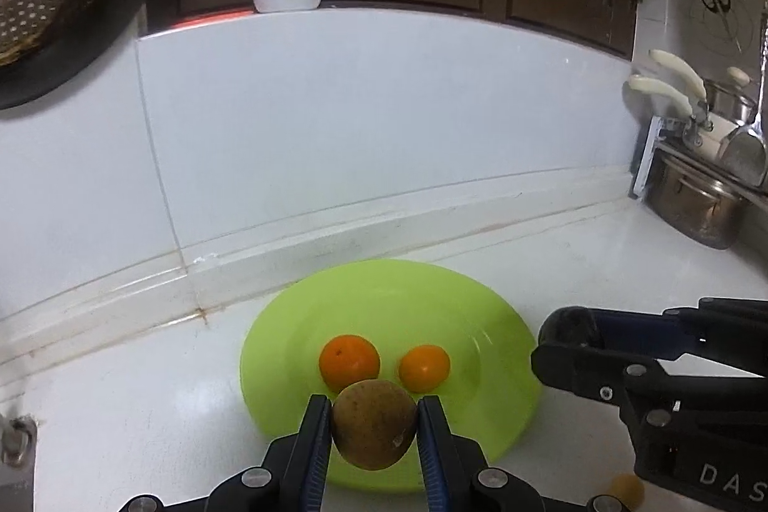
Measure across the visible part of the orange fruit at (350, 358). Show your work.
Actual size ≈ 3.9 cm
Opposite edges: (320, 371), (375, 349)
Size in the image = √((375 - 320)² + (371 - 349)²) = 59 px
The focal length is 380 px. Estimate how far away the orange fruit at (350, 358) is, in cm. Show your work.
Distance = focal length × actual size / size in the image = 380 × 3.9 / 59 = 25.1 cm
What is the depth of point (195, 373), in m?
0.281
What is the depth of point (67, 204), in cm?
22.7
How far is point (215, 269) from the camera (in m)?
0.320
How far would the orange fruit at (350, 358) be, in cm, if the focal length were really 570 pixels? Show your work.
Distance = focal length × actual size / size in the image = 570 × 3.9 / 59 = 37.7 cm
